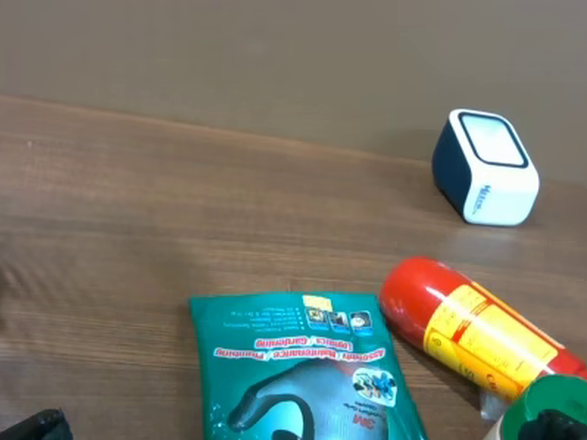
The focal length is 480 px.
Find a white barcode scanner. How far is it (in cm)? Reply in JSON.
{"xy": [484, 169], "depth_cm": 50.6}
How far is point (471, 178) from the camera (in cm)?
50.6
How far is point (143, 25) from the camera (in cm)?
51.8
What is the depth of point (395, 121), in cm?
61.1
